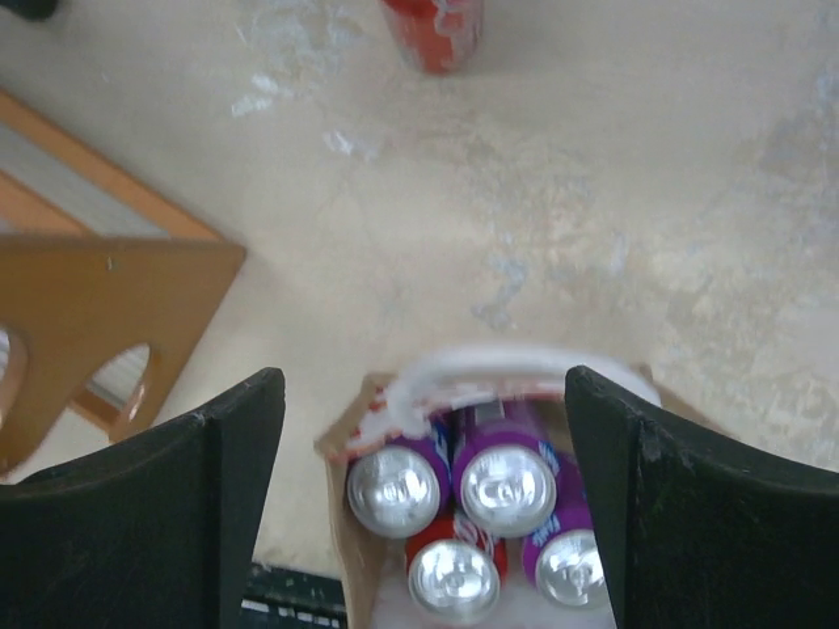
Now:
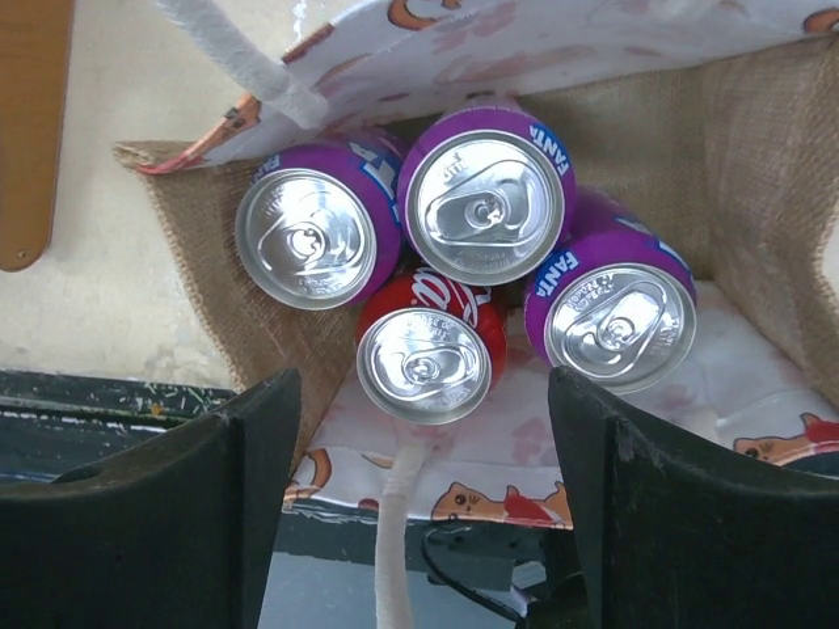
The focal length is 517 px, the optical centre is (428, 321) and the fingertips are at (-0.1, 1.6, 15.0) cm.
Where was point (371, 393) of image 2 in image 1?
[414, 597]
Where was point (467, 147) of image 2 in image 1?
[502, 452]
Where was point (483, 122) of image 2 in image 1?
[512, 439]
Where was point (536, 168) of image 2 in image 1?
[540, 469]
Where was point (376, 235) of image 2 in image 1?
[440, 493]
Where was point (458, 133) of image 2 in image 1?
[498, 443]
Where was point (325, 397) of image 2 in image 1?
[371, 594]
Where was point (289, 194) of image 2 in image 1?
[387, 461]
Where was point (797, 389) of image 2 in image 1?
out of view
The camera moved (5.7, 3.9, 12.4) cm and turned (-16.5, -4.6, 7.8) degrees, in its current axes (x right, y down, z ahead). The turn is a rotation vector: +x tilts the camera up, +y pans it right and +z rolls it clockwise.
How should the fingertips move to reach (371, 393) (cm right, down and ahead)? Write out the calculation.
In image 1: (414, 597)
Lens distortion: small
With the camera's turn undone = (414, 597) rotated by (16.5, 4.6, -7.8) degrees = (479, 425)
Disparity in x = 479 − 371 = 108 px
Pixels from centre = 479 − 428 = 51 px
Depth = (focal length × move right − pixels from centre × move ahead) / disparity = (517 × 5.7 − 51 × 12.4) / 108 = (2946.9 − 632.4) / 108 = 2314.5 / 108 = 21.4 cm
Right of the camera = (x − centre x) × depth / focal length = (371 − 428) × 21.4 / 517 = -2.4 cm
Down from the camera = (y − centre y) × depth / focal length = (393 − 321) × 21.4 / 517 = 3.0 cm
Offset = (right, down, depth) − fingertips = (-2.4, 3.0, 21.4) − (-0.1, 1.6, 15.0) = (-2.3, 1.4, 6.4) cm
Would the fingertips close on that exact spot? no
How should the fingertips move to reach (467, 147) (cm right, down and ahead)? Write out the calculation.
In image 1: (502, 452)
Lens distortion: small
With the camera's turn undone = (502, 452) rotated by (16.5, 4.6, -7.8) degrees = (549, 288)
Disparity in y = 288 − 147 = 141 px
Pixels from centre = 288 − 321 = -33 px
Depth = (focal length × move down − pixels from centre × move ahead) / disparity = (517 × 3.9 − (-33) × 12.4) / 141 = (2016.3 − (-409.2)) / 141 = 2425.5 / 141 = 17.2 cm
Right of the camera = (x − centre x) × depth / focal length = (467 − 428) × 17.2 / 517 = 1.3 cm
Down from the camera = (y − centre y) × depth / focal length = (147 − 321) × 17.2 / 517 = -5.8 cm
Offset = (right, down, depth) − fingertips = (1.3, -5.8, 17.2) − (-0.1, 1.6, 15.0) = (1.4, -7.4, 2.2) cm
Would the fingertips close on that exact spot? no
